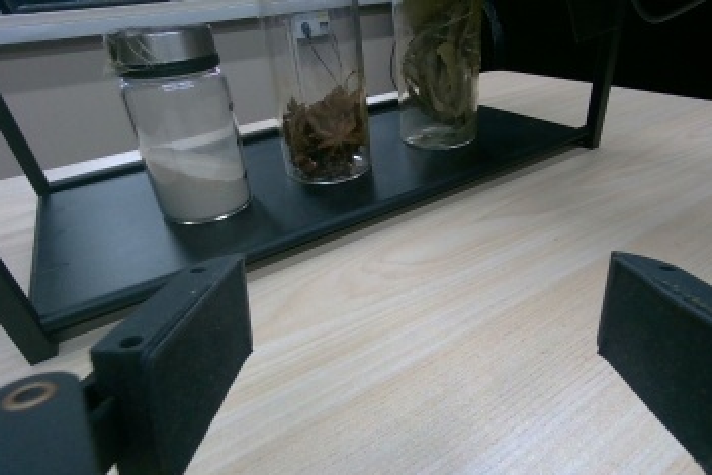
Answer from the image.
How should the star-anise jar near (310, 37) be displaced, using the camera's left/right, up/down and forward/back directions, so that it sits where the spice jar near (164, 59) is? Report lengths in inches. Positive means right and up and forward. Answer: (-2.6, -1.2, -1.6)
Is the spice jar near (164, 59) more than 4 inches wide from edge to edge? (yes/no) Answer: no
